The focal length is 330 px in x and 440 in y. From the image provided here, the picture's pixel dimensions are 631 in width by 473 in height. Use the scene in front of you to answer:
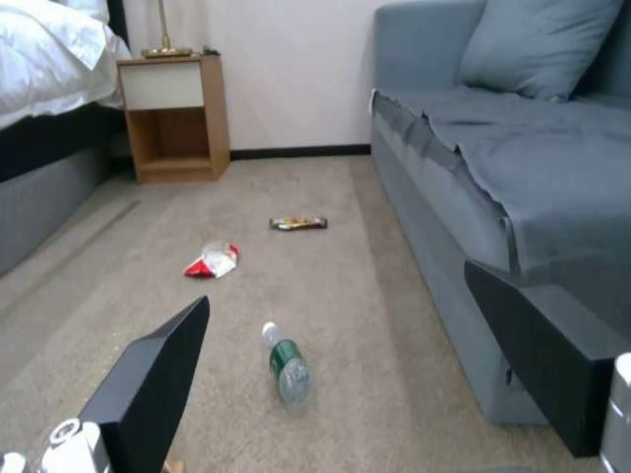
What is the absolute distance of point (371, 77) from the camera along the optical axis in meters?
1.743

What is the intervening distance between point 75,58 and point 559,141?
1.502 meters

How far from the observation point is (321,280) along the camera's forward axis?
0.875 m

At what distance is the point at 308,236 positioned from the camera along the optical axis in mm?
1080

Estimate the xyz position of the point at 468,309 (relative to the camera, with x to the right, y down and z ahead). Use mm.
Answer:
(258, 99, 539)

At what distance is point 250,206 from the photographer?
1308mm

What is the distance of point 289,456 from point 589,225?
0.464m

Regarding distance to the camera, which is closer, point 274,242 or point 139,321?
point 139,321

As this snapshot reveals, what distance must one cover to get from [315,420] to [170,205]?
104.7cm

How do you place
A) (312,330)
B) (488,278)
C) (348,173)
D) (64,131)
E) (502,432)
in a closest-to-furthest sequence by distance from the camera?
1. (488,278)
2. (502,432)
3. (312,330)
4. (64,131)
5. (348,173)

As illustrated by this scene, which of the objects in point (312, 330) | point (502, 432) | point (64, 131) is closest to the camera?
point (502, 432)

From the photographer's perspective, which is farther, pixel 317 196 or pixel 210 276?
pixel 317 196

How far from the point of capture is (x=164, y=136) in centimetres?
179.8

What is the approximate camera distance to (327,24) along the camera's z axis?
5.519 feet

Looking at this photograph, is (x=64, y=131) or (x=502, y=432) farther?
(x=64, y=131)

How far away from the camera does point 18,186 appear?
101.8 centimetres

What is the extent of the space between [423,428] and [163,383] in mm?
527

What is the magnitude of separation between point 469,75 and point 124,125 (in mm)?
1670

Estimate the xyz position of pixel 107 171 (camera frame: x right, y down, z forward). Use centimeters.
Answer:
(-109.6, -23.5, 169.4)

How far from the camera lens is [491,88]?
1.230 meters

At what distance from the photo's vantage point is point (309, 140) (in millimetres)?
1847

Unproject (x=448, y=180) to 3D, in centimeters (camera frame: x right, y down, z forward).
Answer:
(24.3, -6.9, 58.6)

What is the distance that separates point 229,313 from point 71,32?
3.444 ft
